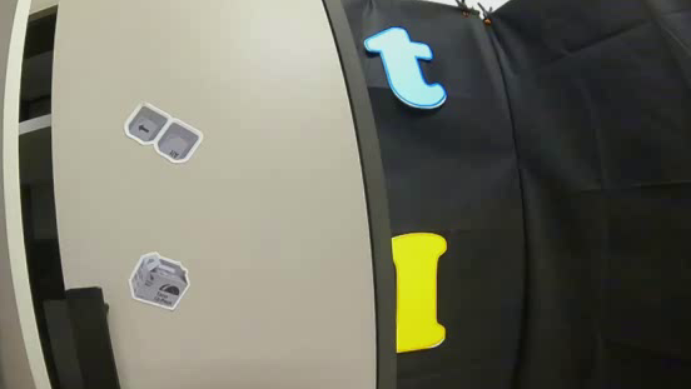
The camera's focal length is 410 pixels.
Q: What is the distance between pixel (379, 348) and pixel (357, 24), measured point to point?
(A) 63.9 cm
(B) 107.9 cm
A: B
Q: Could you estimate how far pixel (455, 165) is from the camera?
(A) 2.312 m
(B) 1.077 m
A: B
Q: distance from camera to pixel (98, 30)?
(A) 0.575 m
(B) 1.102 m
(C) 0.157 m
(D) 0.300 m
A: D
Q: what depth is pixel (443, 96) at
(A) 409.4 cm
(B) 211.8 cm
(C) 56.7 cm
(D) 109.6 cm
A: D
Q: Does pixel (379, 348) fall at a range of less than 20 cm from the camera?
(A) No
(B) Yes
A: A
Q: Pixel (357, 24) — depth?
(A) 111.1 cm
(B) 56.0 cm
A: A
